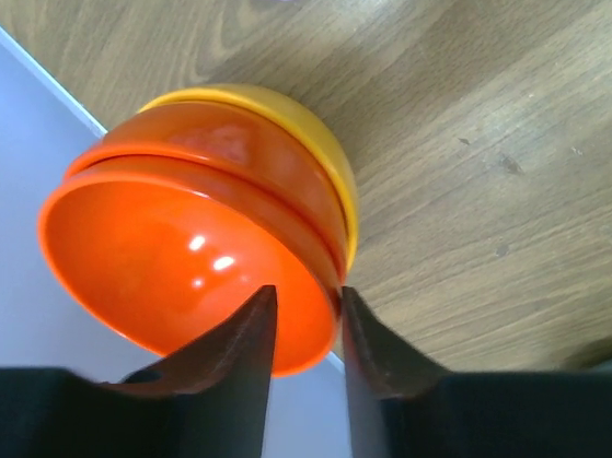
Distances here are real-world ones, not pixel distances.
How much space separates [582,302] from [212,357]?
0.22 meters

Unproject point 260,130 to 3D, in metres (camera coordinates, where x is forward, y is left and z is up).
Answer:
(0.139, 0.015, 0.031)

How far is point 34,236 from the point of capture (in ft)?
0.82

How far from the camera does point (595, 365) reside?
0.796 ft

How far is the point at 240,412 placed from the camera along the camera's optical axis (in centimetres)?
8.3

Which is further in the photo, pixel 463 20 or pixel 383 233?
pixel 383 233

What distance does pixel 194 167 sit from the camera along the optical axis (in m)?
0.12

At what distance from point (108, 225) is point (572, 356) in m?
0.26

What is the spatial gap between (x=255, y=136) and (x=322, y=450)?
0.28 m

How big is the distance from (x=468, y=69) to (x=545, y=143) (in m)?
0.05

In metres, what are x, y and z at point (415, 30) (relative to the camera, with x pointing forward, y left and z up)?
(0.175, -0.045, 0.082)

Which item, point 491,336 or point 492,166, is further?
point 491,336

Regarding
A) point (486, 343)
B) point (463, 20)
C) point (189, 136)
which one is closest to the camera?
point (189, 136)

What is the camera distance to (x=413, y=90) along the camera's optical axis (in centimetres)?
18.9

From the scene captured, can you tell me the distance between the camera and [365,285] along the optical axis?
0.26 m

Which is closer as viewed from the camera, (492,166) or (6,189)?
(492,166)

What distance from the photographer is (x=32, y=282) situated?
0.788 feet

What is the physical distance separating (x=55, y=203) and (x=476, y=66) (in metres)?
0.16

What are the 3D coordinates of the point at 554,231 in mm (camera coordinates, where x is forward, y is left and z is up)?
(204, -122, -1)

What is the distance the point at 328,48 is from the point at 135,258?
0.12 m

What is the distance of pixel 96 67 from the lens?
0.774ft

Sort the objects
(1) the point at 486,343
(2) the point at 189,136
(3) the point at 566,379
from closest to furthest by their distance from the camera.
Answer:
(3) the point at 566,379, (2) the point at 189,136, (1) the point at 486,343

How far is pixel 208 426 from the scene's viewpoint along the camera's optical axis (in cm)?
6.2
